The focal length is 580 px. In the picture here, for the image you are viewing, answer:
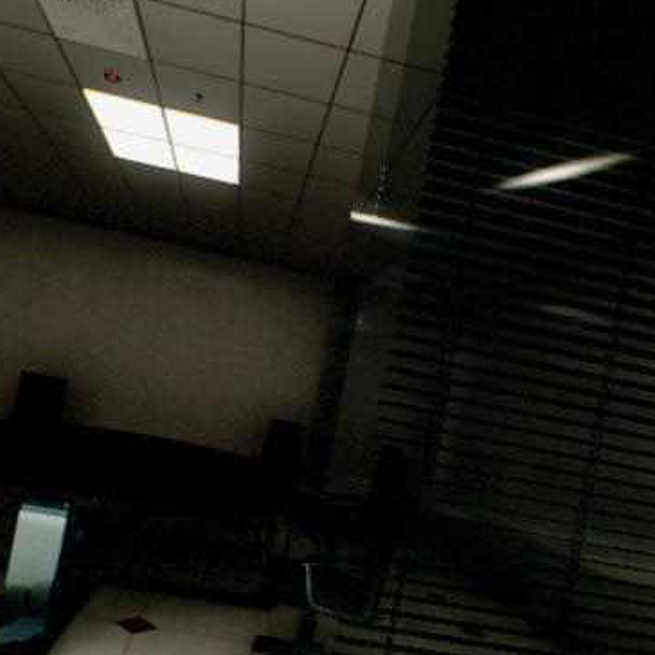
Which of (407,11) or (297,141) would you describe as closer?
(407,11)

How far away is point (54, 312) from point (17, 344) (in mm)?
580

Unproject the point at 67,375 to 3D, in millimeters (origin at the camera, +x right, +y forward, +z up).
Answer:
(-3100, 6640, -588)

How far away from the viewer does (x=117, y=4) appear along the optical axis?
2857 mm

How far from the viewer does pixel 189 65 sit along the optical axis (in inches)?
128

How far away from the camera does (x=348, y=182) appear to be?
4.39 meters

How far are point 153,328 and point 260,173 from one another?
10.1 ft

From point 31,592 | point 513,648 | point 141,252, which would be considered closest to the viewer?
point 513,648

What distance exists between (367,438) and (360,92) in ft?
14.2

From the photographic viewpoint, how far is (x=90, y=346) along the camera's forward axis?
6729 millimetres

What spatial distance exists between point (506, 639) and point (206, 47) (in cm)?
413

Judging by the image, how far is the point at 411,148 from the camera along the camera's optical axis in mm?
3732

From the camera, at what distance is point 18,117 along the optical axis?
168 inches

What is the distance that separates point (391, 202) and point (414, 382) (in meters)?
2.85

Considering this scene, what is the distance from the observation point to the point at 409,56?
289 centimetres

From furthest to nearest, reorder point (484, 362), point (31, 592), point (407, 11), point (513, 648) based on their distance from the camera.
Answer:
1. point (484, 362)
2. point (407, 11)
3. point (31, 592)
4. point (513, 648)

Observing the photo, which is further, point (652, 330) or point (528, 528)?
point (528, 528)

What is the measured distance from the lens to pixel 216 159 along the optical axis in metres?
4.38

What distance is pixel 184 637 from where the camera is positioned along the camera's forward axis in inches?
111

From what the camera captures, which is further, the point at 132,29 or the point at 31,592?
the point at 132,29

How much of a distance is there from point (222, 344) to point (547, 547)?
4.23 metres

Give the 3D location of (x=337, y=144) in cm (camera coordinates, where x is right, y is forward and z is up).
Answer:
(5, 385, 112)

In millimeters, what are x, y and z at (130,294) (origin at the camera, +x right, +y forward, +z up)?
(-2379, 6884, 365)
